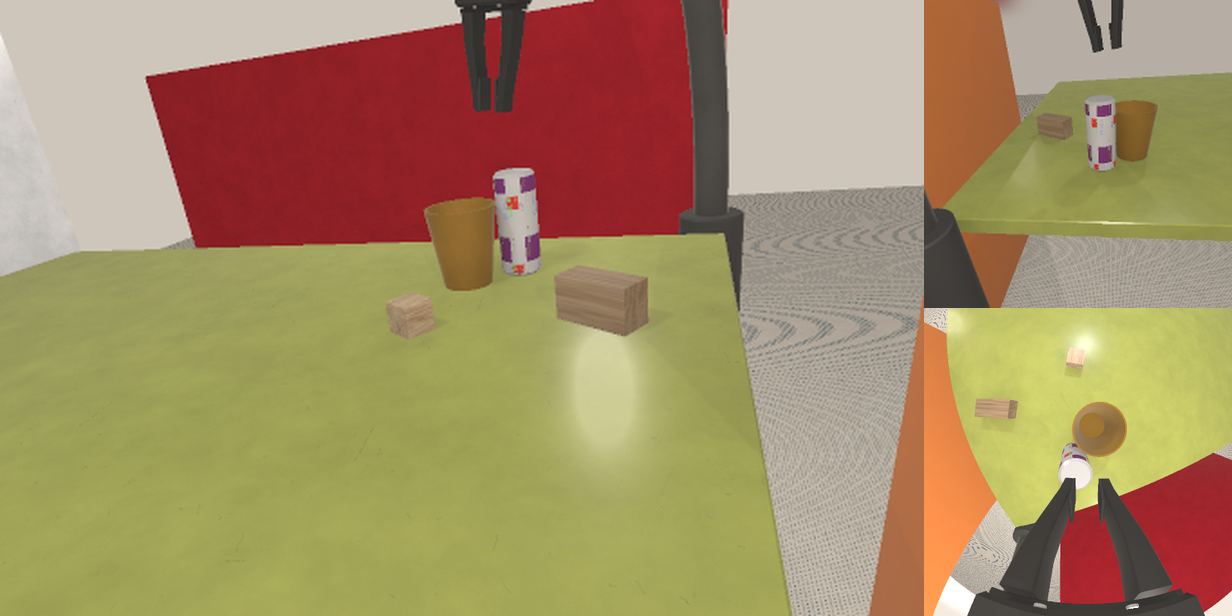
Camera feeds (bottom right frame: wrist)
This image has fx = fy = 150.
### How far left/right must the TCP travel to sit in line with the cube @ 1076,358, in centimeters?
2.3 centimeters left

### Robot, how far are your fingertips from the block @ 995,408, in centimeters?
25.2 centimeters

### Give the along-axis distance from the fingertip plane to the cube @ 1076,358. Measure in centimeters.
17.7 centimeters

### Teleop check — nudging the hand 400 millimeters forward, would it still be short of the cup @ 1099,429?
no

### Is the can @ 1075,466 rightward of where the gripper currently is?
no

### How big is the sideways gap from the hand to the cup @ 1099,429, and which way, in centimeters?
2.7 centimeters right

